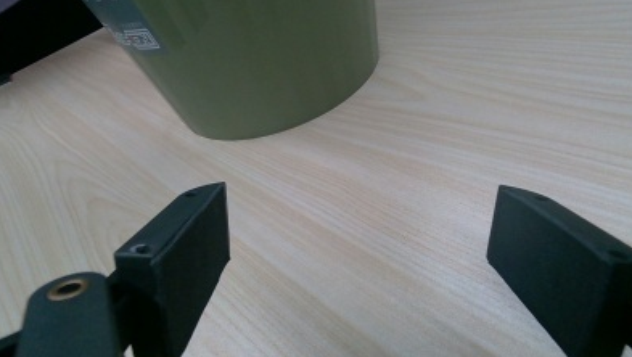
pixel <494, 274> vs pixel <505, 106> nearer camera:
Pixel <494, 274>.
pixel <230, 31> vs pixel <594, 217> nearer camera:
Pixel <594, 217>.
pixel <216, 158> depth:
22.5 cm.
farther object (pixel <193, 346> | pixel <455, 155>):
Pixel <455, 155>.
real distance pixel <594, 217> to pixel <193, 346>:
16.1 cm.
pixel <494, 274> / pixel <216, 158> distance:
17.0 cm.
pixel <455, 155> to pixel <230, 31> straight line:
12.7 cm.
